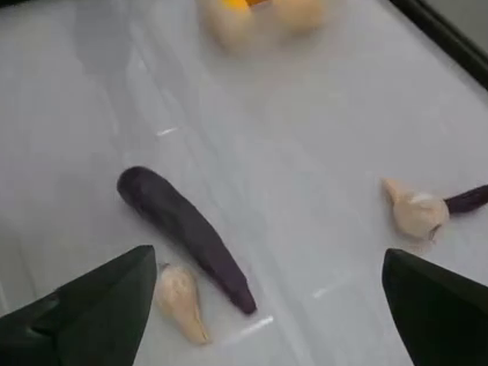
What gripper opening do I need for the bulb? In m, please.
0.03 metres

Tell me how far into the scene the eggplant sits, measured from the camera.
[A] 0.46 metres
[B] 0.31 metres
[C] 0.21 metres
[D] 0.14 metres
B

Report the depth value at the bulb.
[A] 0.14 metres
[B] 0.07 metres
[C] 0.28 metres
C

Determine the length of the bulb.
[A] 0.11 metres
[B] 0.42 metres
[C] 0.06 metres
[D] 0.22 metres
C

Taking depth into account, what's the distance between the bulb at (180,301) and the eggplant at (184,234)?
[A] 0.06 metres
[B] 0.08 metres
[C] 0.04 metres
A

